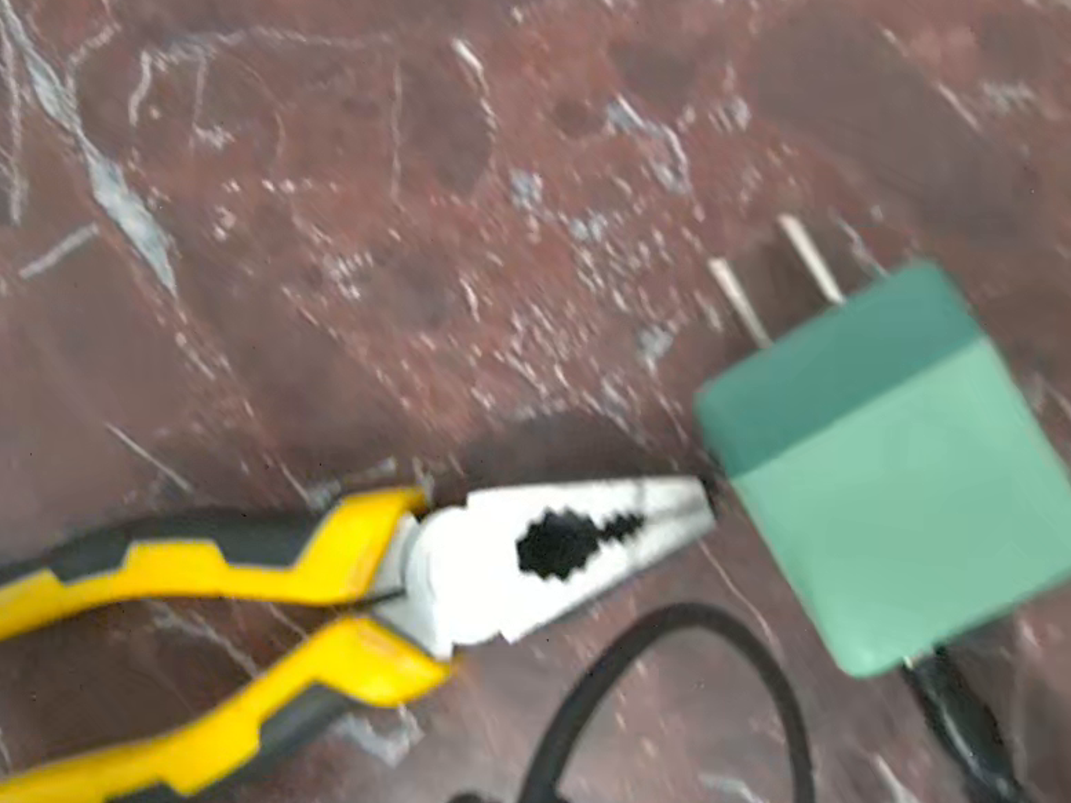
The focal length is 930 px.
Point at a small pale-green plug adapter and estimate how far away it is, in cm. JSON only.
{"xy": [880, 444], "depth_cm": 13.2}
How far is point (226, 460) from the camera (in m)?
0.190
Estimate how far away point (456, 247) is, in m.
0.180
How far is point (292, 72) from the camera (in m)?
0.192
